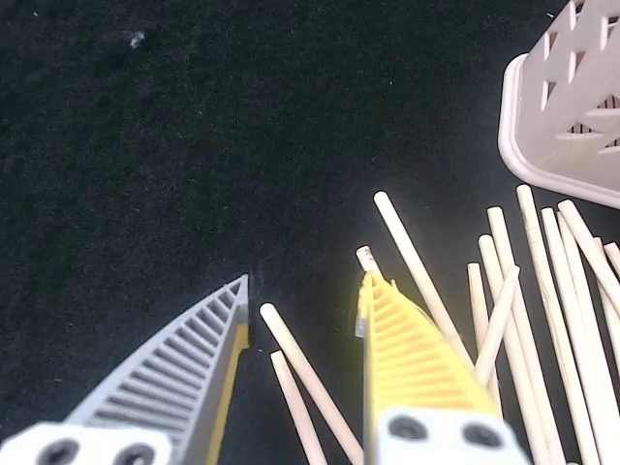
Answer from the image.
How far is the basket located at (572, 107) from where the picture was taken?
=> Roughly 15.6 cm
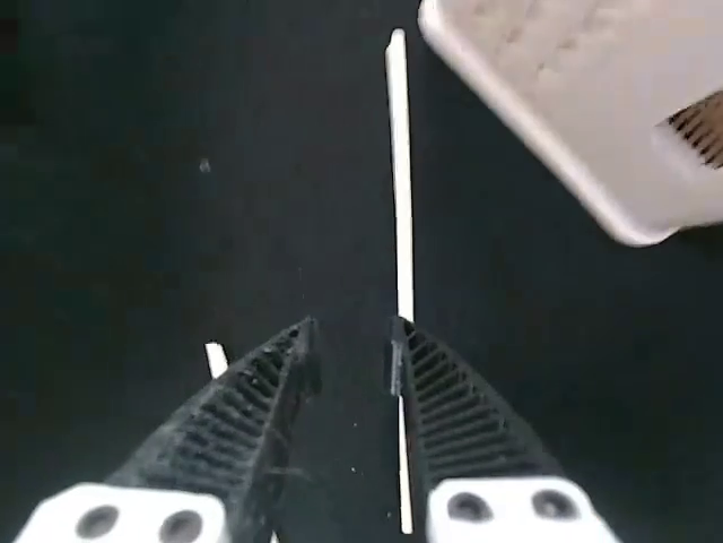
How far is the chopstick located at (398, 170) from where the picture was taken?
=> Roughly 20.9 cm
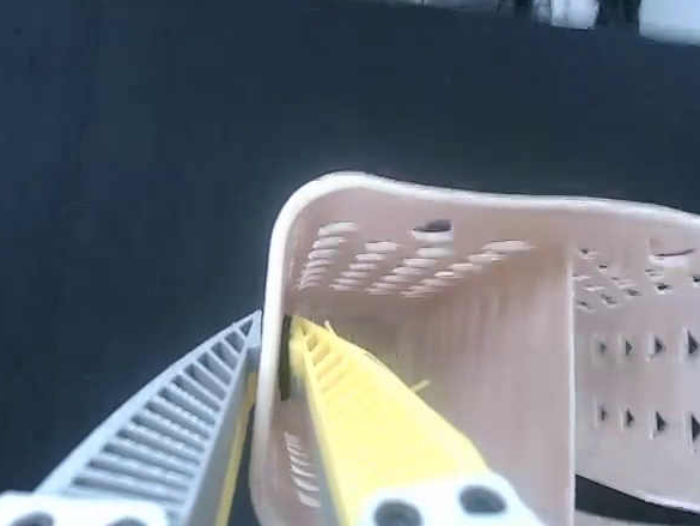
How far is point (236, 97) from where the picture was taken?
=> Roughly 29.8 cm
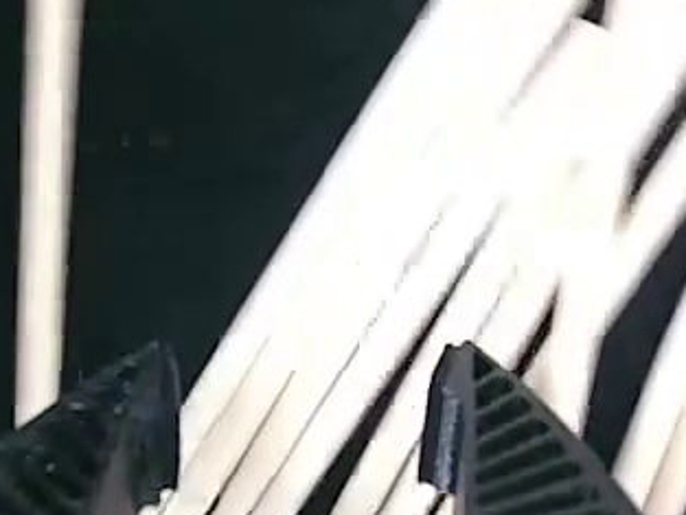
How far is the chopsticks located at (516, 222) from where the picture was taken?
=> Roughly 14.7 cm
